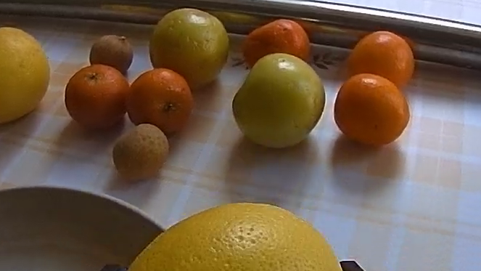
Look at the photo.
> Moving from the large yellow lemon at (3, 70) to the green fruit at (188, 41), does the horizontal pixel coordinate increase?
yes
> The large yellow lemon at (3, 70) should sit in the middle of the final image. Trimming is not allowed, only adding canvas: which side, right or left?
left
